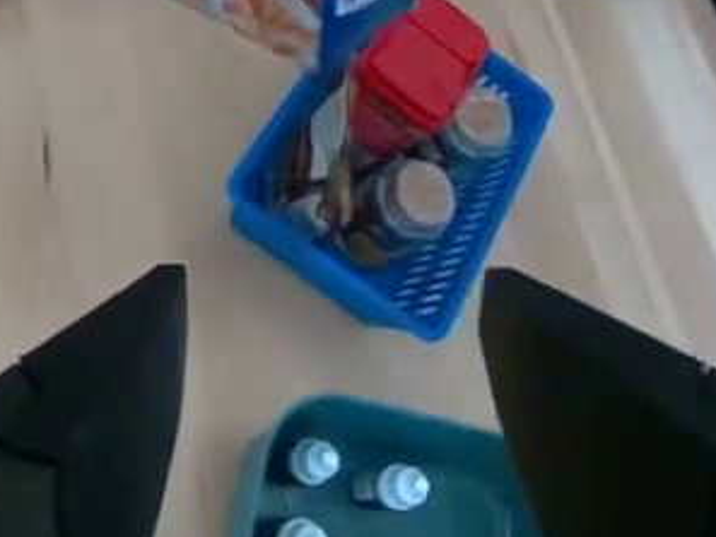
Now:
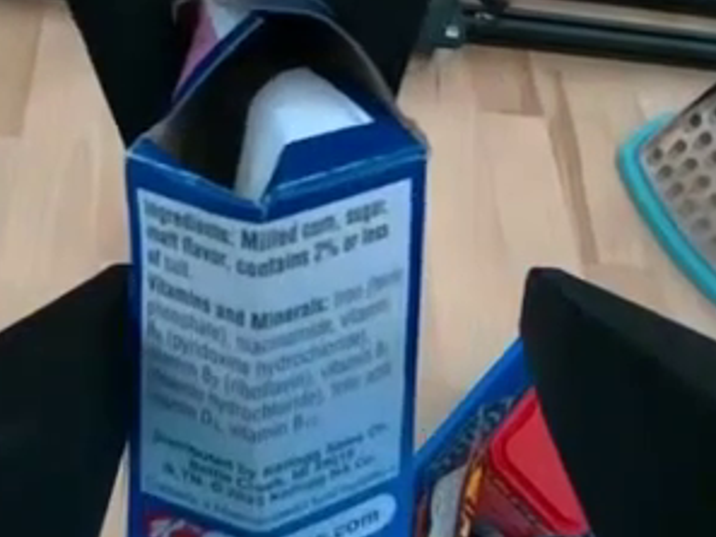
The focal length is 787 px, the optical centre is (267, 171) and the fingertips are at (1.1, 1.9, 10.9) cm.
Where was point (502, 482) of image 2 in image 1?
[374, 97]
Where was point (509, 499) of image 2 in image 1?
[381, 113]
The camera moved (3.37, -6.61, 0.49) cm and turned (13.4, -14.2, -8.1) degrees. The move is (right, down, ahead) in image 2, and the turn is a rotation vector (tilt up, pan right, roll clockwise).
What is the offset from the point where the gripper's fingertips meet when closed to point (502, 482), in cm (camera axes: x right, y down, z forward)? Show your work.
In image 1: (374, 97)
Lens distortion: small
With the camera's turn undone = (374, 97) rotated by (-13.4, 14.2, 8.1) degrees = (583, 316)
Parallax in y = 316 - 482 = -166 px
Pixels from centre = 316 - 171 = 145 px
Depth = (focal length * move down - pixels from centre * move ahead) / parallax = (787 * (-6.61) - 145 * 0.49) / (-166) = (-5202.07 - 71.05) / (-166) = -5273.12 / (-166) = 31.8 cm
Right of the camera: about 9.5 cm
Down from the camera: about 12.7 cm
From the fingertips = (right, down, depth) - fingertips = (9.5, 12.7, 31.8) - (1.1, 1.9, 10.9) = (8.4, 10.8, 20.9) cm
Between the fingers? no
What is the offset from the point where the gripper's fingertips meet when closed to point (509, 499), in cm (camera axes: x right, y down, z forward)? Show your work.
In image 1: (381, 113)
Lens distortion: small
With the camera's turn undone = (381, 113) rotated by (-13.4, 14.2, 8.1) degrees = (589, 334)
Parallax in y = 334 - 499 = -165 px
Pixels from centre = 334 - 171 = 163 px
Depth = (focal length * move down - pixels from centre * move ahead) / parallax = (787 * (-6.61) - 163 * 0.49) / (-165) = (-5202.07 - 79.87) / (-165) = -5281.94 / (-165) = 32.0 cm
Right of the camera: about 9.9 cm
Down from the camera: about 13.5 cm
From the fingertips = (right, down, depth) - fingertips = (9.9, 13.5, 32.0) - (1.1, 1.9, 10.9) = (8.8, 11.6, 21.1) cm
Between the fingers? no
